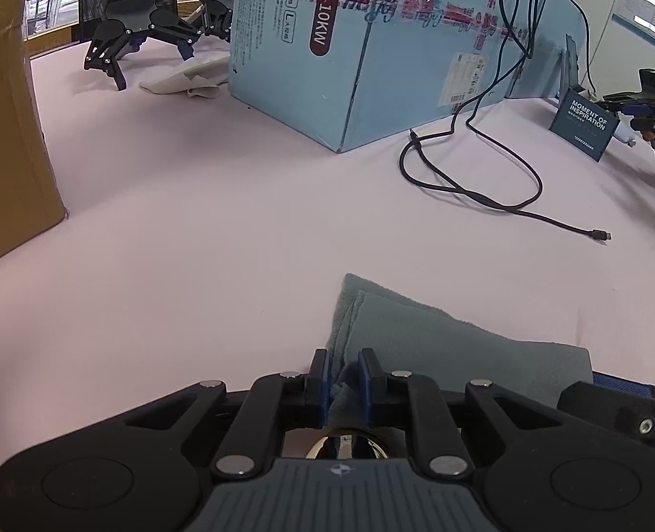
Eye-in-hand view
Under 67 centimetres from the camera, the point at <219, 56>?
yes
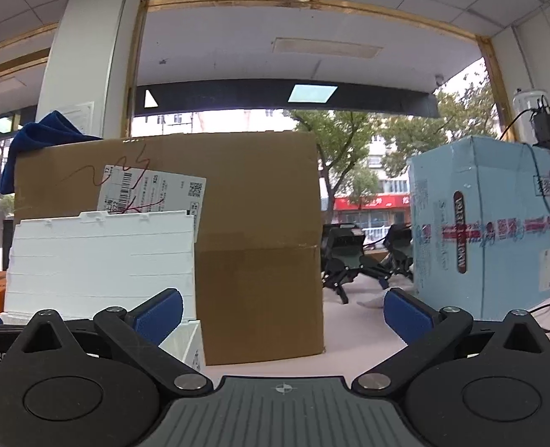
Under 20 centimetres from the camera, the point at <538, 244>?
no
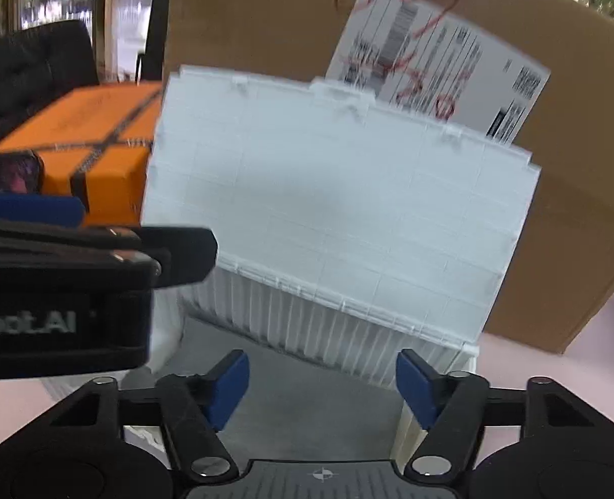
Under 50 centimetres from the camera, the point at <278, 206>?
yes
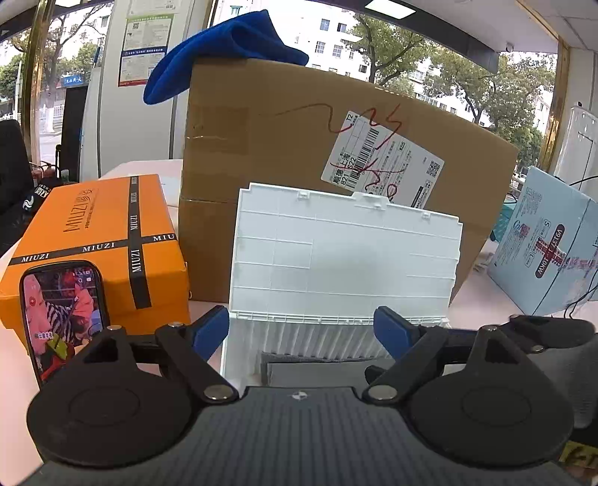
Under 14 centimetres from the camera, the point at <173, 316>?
no
